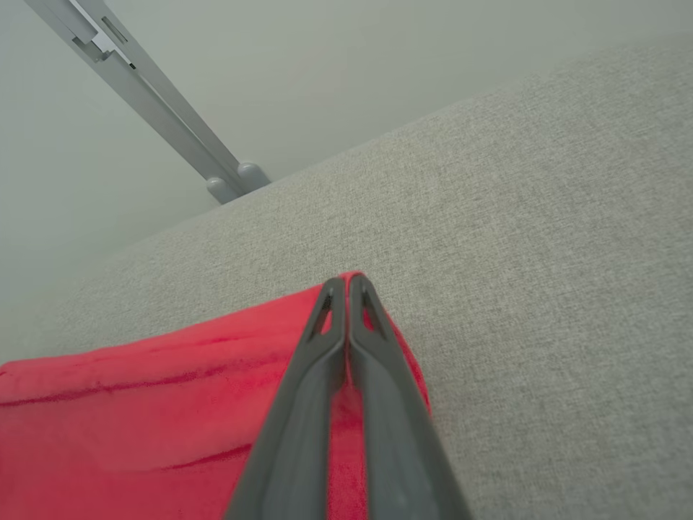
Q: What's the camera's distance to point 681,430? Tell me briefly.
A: Maybe 12.4 centimetres.
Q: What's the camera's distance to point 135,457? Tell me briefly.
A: Maybe 18.8 centimetres.
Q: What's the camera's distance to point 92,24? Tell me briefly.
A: Maybe 42.6 centimetres.
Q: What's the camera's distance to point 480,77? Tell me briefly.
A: Maybe 51.9 centimetres.
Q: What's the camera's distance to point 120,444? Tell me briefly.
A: Maybe 19.4 centimetres.
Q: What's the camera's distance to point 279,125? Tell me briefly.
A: Maybe 55.9 centimetres.
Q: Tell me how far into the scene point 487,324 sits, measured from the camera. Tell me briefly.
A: I'd estimate 16.8 centimetres.
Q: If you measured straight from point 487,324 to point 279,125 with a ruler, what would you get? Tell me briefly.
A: Roughly 49.1 centimetres.
